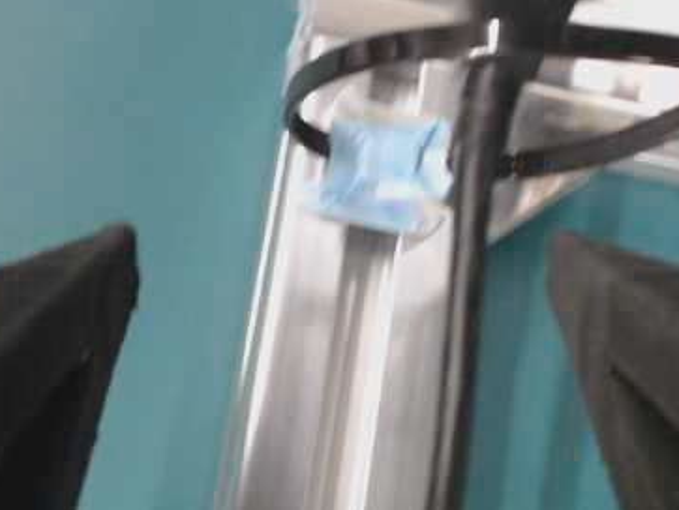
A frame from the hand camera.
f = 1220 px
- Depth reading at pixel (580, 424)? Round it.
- 21 cm, roughly.
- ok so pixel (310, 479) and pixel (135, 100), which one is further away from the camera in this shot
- Pixel (135, 100) is further.
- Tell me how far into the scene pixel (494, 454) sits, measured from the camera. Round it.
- Roughly 21 cm from the viewpoint.
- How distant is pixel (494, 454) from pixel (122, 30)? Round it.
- Straight line: 10 cm.
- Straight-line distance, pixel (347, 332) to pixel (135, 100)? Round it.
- approx 6 cm
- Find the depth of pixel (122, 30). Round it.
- Roughly 21 cm from the viewpoint.
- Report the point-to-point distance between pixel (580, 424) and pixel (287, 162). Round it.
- I'd say 7 cm.
